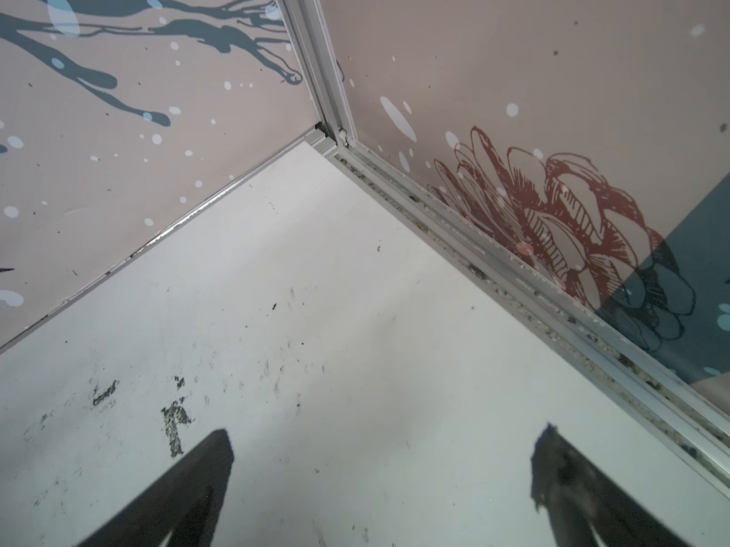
How far away does the point at [491, 174] sit from the point where this was shot?
Answer: 29 centimetres
Tell me which of the point at [326, 443] and the point at [231, 452] sits nearer to the lens.
Answer: the point at [231, 452]
What's the range from the camera to the point at [213, 341]?
Answer: 32 centimetres
what depth is the point at [646, 472] at
Answer: 20 centimetres
